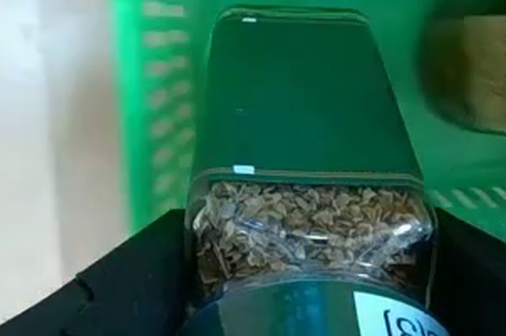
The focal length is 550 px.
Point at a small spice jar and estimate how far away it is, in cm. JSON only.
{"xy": [310, 286], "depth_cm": 7.2}
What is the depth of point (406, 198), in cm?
8.7
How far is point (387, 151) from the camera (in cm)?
9.6
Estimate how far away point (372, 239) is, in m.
0.082
